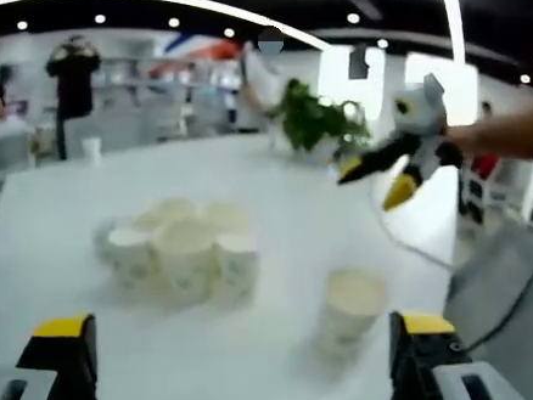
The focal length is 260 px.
Quick one: tapping the green plant near (310, 119) to move it nearer the paper cup near (183, 244). right or left side, as seen in the image? Right.
If the paper cup near (183, 244) and the green plant near (310, 119) were towed in a line straight toward the camera, would the green plant near (310, 119) be in front? No.
If motion from the paper cup near (183, 244)'s position to the green plant near (310, 119)'s position continued one more equal step, would it end up to the right or left of the green plant near (310, 119)? Right.
